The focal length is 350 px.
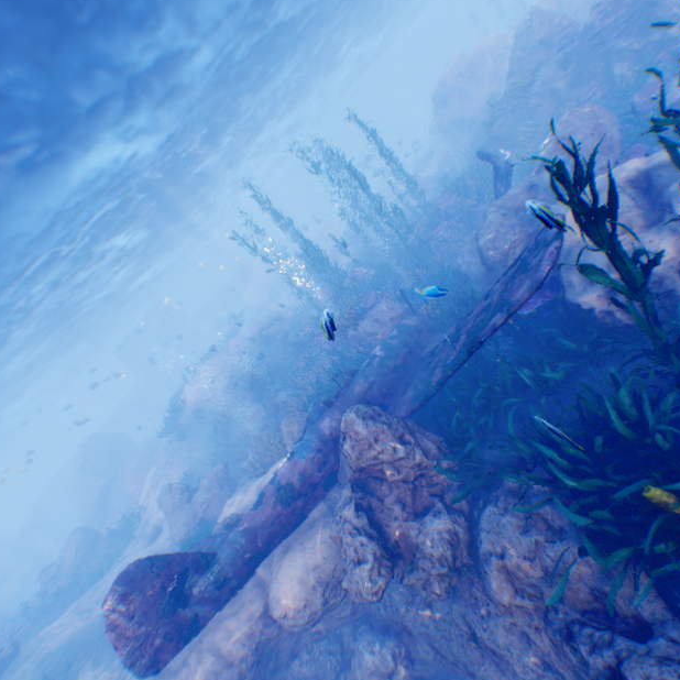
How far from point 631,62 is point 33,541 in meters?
50.1

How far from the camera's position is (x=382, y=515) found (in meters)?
7.13

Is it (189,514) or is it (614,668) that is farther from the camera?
(189,514)

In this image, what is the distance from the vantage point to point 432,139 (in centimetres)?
3414

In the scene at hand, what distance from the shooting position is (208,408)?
22.3 meters

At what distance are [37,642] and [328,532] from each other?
13877 mm

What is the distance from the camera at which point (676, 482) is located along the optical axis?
12.6ft

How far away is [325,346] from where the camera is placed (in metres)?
17.0

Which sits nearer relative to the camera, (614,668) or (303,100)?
(614,668)

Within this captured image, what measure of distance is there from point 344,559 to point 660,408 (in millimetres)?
5452

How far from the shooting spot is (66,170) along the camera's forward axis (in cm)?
1318

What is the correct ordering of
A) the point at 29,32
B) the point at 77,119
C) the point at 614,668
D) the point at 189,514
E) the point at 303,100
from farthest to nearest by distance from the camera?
1. the point at 303,100
2. the point at 189,514
3. the point at 77,119
4. the point at 29,32
5. the point at 614,668

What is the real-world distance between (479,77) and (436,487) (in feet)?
88.9

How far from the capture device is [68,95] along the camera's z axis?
10.6m

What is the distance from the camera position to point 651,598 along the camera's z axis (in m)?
4.05

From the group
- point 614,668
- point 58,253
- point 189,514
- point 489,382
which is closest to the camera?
point 614,668

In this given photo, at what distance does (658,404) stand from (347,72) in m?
46.9

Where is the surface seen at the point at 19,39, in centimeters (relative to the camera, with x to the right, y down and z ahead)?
(-733, -688, 817)

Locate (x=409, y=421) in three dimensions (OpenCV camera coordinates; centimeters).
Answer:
(157, 184, 785)

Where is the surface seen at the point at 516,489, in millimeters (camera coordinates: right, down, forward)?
(3016, 2549, 5963)

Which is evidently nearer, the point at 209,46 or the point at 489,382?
the point at 489,382

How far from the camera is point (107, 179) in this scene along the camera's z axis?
1606 centimetres

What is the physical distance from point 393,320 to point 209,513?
1073cm
